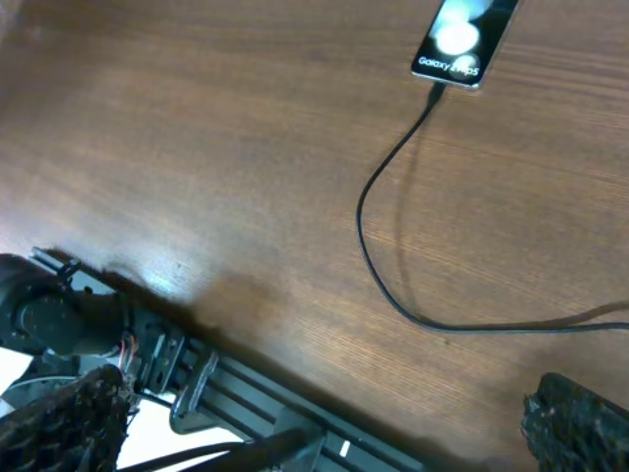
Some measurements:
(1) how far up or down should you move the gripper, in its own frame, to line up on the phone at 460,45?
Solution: Up: 6.8 cm
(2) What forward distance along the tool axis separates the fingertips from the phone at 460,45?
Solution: 36.8 cm
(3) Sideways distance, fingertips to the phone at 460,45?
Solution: Right: 11.8 cm
